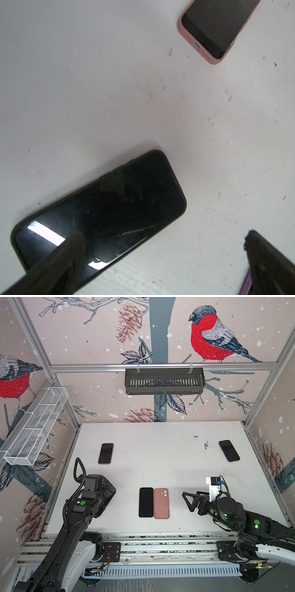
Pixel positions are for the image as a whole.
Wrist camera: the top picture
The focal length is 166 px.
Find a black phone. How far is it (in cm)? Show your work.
Pixel: (99, 214)
Edge pixels: (81, 187), (120, 258)
Size in pixels = sqrt((120 - 81)^2 + (258 - 187)^2) = 81 px
Physical size ≈ 7.5 cm
Distance = focal length * physical size / size in pixels = 166 * 7.5 / 81 = 15.4 cm
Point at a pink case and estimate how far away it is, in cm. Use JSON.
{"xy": [214, 27], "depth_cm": 21.9}
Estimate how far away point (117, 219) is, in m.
0.16
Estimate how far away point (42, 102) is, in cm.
15.9
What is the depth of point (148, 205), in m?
0.17
